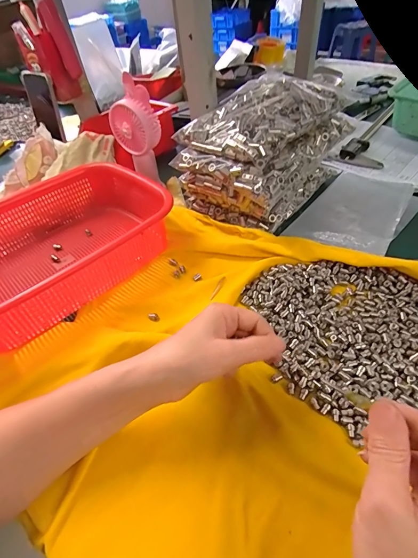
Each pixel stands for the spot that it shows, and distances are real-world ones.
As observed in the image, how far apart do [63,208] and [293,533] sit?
48.3 cm

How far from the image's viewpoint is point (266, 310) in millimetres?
347

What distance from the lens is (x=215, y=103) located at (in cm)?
43.8

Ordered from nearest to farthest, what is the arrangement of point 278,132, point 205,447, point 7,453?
point 7,453
point 205,447
point 278,132

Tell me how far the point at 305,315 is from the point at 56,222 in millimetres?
390

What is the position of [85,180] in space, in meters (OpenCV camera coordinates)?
(-0.189, -0.151, 0.477)

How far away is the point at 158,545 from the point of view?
220 millimetres

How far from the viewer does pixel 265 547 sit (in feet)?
0.705

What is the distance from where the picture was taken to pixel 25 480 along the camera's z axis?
0.222m

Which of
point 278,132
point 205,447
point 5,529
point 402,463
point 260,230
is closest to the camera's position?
point 402,463

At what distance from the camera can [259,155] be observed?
0.355m

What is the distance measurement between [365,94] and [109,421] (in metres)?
0.816

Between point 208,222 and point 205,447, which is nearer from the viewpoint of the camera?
point 205,447

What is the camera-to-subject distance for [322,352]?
0.306 meters

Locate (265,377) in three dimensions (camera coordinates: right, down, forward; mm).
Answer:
(54, 94, 298)

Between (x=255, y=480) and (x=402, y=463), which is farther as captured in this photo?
(x=255, y=480)

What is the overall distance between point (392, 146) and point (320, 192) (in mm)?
209

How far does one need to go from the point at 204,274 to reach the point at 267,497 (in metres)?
0.237

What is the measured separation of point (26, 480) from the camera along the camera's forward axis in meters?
0.222

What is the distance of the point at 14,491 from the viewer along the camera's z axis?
0.723 feet

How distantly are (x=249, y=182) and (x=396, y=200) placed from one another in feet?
0.830

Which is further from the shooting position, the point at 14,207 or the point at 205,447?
the point at 14,207

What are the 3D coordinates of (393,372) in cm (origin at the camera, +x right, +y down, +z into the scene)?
(16.8, 8.4, 28.5)
